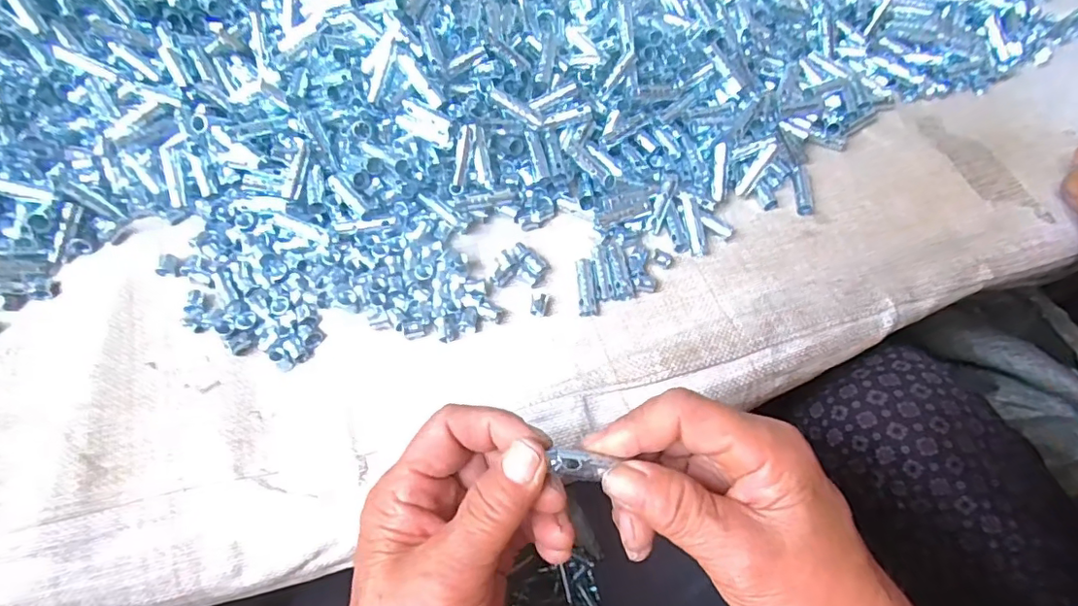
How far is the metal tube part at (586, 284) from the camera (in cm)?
34.1
